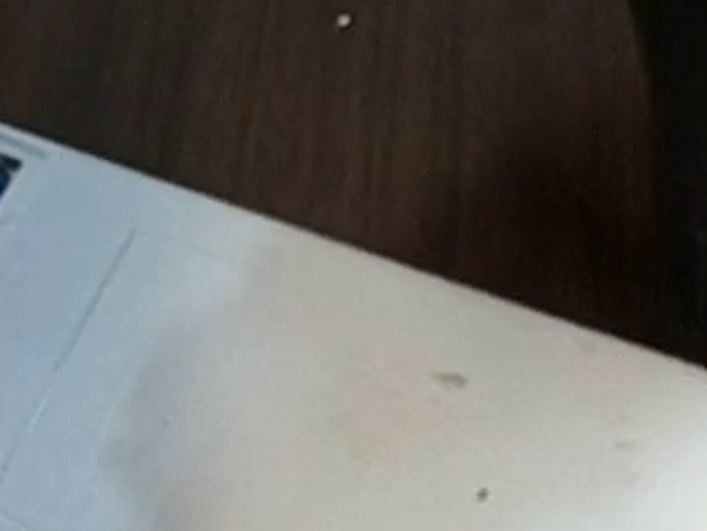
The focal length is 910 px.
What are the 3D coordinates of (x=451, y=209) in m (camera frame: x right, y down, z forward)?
(0.014, -0.008, 0.126)

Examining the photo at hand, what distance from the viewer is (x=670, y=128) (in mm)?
89

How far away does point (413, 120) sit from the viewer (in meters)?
0.133

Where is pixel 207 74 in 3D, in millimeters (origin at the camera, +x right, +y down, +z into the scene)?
(-23, -30, 140)

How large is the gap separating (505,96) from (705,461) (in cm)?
6.6

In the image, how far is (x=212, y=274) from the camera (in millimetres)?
105

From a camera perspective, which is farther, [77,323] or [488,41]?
[488,41]

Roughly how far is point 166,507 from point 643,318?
66 mm

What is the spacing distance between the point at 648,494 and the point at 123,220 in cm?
6.9

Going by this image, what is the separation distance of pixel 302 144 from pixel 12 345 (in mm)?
52

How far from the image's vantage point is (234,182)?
0.131m

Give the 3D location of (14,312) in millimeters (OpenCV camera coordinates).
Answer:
(-41, 6, 105)

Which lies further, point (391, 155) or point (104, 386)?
point (391, 155)

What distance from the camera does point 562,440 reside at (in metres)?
0.092

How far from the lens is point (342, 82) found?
138 millimetres

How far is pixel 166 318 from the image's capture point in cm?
10.3

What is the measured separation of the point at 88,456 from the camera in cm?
9.6

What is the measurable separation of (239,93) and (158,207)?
0.034 meters

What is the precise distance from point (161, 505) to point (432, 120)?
0.070 m

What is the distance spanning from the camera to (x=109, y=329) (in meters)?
0.103
